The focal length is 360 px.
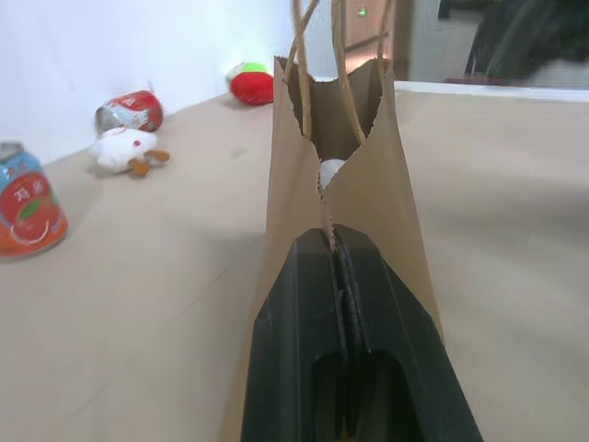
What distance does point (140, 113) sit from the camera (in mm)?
566

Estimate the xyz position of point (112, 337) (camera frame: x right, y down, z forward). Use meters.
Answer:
(-0.120, 0.077, 0.240)

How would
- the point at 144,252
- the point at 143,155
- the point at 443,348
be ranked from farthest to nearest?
1. the point at 143,155
2. the point at 144,252
3. the point at 443,348

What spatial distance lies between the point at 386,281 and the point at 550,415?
179 millimetres

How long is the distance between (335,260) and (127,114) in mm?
571

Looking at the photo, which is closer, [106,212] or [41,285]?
[41,285]

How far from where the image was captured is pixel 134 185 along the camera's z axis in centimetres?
44.0

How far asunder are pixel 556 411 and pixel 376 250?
0.591 ft

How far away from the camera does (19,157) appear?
31.0 centimetres

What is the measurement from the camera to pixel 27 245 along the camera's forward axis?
1.045 ft

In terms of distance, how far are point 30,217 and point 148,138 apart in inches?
7.97

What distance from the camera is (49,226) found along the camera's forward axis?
329 millimetres

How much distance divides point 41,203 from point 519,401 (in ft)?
1.256

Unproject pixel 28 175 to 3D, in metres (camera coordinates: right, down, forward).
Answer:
(-0.229, -0.040, 0.312)

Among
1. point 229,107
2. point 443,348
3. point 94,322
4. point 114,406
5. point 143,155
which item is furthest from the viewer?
point 229,107

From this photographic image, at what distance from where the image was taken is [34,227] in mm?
319

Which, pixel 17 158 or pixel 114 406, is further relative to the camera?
pixel 17 158

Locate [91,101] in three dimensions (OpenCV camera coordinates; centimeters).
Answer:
(-31.3, -18.6, 55.8)

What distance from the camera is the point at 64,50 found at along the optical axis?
0.515m

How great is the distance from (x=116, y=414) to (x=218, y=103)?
0.644m

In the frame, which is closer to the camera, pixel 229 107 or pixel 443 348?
pixel 443 348

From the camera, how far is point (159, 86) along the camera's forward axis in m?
0.659

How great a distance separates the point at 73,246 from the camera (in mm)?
337
